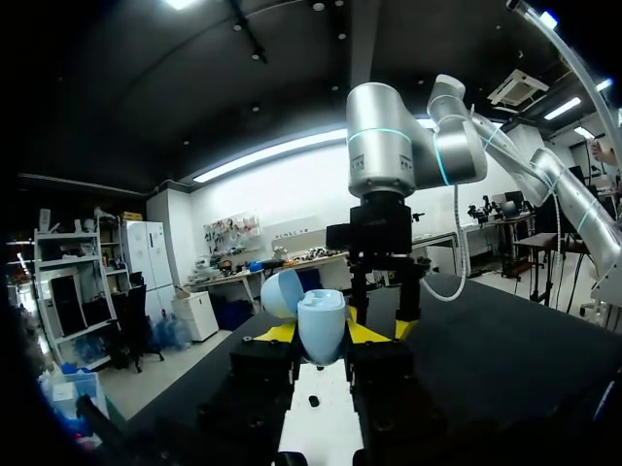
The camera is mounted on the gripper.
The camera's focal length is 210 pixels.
- farther from viewpoint point (277, 174) vs point (397, 183): Point (277, 174)
- farther from viewpoint point (256, 347) vs point (202, 106): Point (202, 106)
- farther from viewpoint point (401, 174) vs point (328, 88): Point (328, 88)
- depth reading for point (352, 240): 22.7 centimeters
